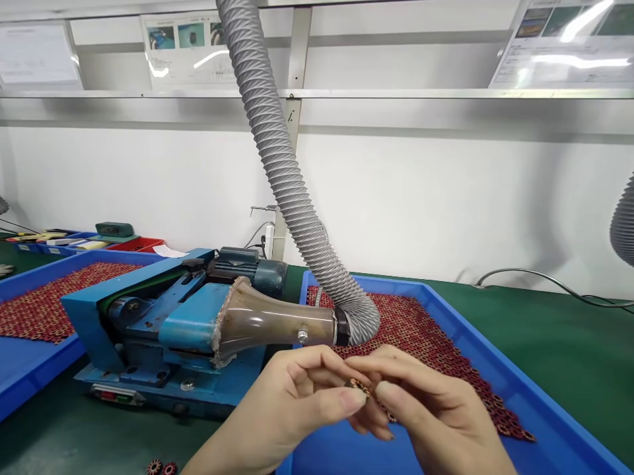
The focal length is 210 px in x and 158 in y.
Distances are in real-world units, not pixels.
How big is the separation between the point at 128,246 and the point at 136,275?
28.13 inches

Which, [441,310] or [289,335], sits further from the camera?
[441,310]

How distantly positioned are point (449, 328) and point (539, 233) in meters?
0.639

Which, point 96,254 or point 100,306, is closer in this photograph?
point 100,306

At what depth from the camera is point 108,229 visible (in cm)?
78.9

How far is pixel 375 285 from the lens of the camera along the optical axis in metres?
0.712

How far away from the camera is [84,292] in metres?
0.218

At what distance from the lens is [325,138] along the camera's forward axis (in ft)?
2.221

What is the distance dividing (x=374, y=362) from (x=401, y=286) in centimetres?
59.8

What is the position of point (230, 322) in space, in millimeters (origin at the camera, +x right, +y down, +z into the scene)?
(-123, 159, 270)

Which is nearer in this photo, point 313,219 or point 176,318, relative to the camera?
point 176,318

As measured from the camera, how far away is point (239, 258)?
1.624 feet

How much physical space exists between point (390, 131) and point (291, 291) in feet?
2.342

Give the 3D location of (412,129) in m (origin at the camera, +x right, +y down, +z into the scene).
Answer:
(0.275, -0.429, 0.698)

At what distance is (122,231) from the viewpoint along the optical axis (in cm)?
80.6

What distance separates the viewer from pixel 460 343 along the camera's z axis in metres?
0.522

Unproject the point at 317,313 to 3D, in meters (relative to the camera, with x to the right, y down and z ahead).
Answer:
(-0.002, 0.159, 0.327)

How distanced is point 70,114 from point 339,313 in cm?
118.2

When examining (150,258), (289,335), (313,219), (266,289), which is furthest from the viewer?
(150,258)

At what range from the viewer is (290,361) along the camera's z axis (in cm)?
15.4

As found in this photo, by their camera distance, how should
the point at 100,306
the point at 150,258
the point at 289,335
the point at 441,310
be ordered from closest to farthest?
the point at 100,306 → the point at 289,335 → the point at 441,310 → the point at 150,258

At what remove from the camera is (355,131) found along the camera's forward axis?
679 mm

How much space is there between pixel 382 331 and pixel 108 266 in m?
0.927
